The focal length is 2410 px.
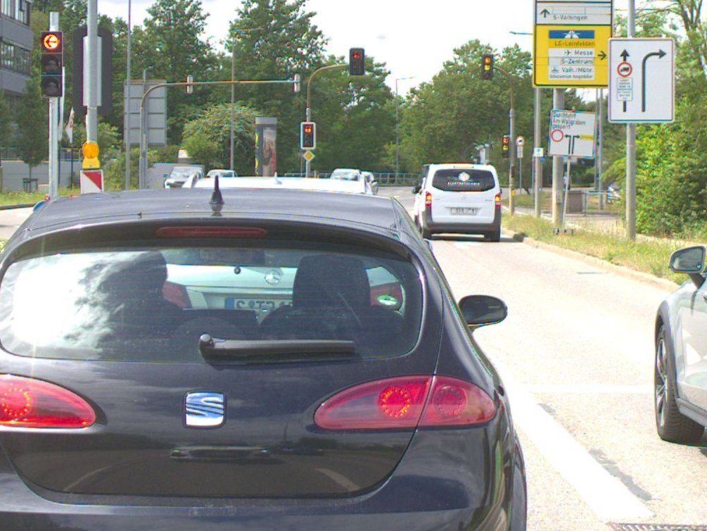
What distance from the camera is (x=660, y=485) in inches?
468

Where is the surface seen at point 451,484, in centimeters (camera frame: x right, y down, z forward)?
(25, 55, 619)

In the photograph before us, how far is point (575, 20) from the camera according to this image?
221ft

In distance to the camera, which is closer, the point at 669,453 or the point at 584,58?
the point at 669,453

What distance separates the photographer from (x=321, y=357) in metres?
6.70

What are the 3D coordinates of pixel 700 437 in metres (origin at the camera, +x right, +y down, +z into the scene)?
(1.93, 0.95, 13.49)

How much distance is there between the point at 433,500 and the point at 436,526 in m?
0.12

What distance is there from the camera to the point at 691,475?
40.2 feet

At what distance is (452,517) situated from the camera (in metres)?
6.23

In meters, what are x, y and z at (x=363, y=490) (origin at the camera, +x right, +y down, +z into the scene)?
(0.02, 0.57, 6.13)

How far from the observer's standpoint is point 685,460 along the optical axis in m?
13.0

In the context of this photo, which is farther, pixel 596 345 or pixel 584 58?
pixel 584 58

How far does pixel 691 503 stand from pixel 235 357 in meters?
4.87

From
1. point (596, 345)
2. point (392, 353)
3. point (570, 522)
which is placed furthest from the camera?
point (596, 345)

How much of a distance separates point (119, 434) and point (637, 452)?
7451mm

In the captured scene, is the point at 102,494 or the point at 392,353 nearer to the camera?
the point at 102,494

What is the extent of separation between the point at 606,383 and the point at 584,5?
5028 centimetres

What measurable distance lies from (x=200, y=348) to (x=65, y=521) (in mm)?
753

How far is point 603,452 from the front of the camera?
13.4 metres

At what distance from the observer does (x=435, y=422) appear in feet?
20.2

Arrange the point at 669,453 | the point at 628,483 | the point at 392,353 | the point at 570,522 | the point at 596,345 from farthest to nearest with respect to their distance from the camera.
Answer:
1. the point at 596,345
2. the point at 669,453
3. the point at 628,483
4. the point at 570,522
5. the point at 392,353

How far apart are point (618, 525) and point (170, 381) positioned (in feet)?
15.4

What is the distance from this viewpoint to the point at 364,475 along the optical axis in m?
6.15
